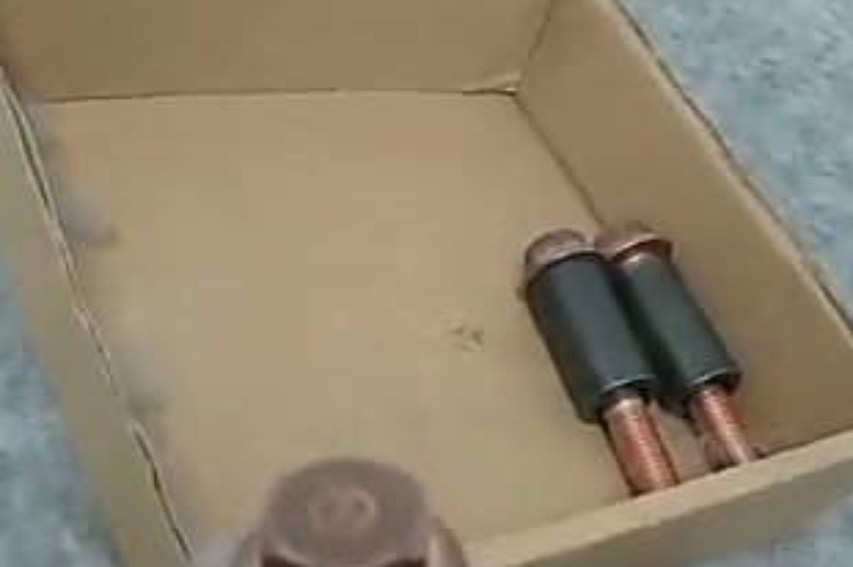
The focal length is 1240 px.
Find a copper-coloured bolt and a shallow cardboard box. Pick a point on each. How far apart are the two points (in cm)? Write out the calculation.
Copper-coloured bolt: at (692, 359), depth ≈ 26.7 cm
Shallow cardboard box: at (262, 163), depth ≈ 28.3 cm
Offset across the image ≈ 10.5 cm
Depth offset = 28.3 - 26.7 = 1.6 cm
Total distance = √(offset across the image² + depth offset²) = √(10.5² + 1.6²) = 10.6 cm
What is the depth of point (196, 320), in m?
0.249
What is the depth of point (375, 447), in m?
0.243
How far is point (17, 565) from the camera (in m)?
0.207
